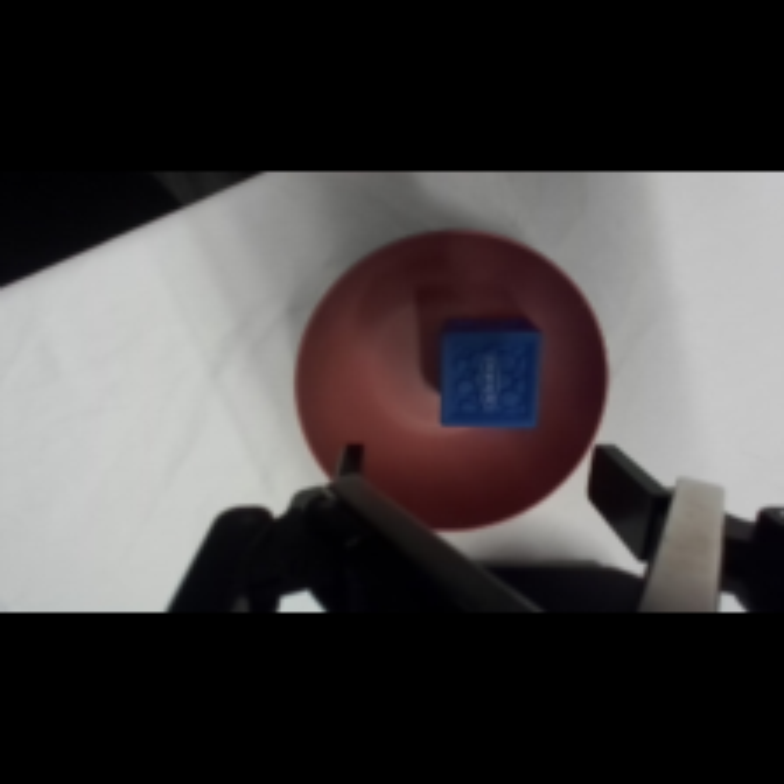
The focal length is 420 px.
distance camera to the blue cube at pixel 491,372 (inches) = 9
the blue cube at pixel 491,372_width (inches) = 2
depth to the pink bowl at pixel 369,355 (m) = 0.28
